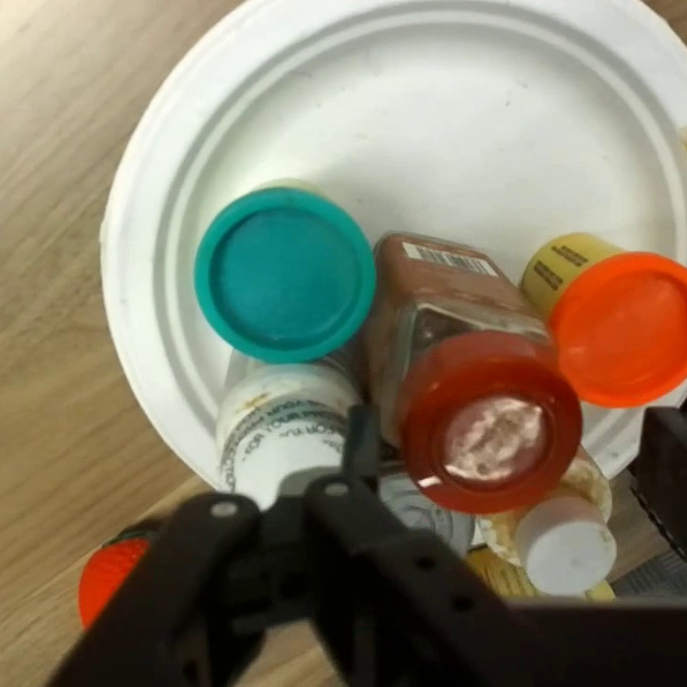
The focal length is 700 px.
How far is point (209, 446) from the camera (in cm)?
25.6
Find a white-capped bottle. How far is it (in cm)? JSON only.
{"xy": [565, 548], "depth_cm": 19.2}
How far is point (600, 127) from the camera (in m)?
0.238
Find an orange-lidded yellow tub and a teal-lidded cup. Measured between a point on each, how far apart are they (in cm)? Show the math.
Orange-lidded yellow tub: at (630, 329), depth ≈ 21.6 cm
Teal-lidded cup: at (285, 276), depth ≈ 20.0 cm
Difference across the image ≈ 10.5 cm
Depth difference = 21.6 - 20.0 = 1.6 cm
Distance = sqrt(difference across the image^2 + depth difference^2) = sqrt(10.5^2 + 1.6^2) = 10.6 cm
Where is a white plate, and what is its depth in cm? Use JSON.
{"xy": [439, 124], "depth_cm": 23.5}
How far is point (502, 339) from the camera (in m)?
0.170
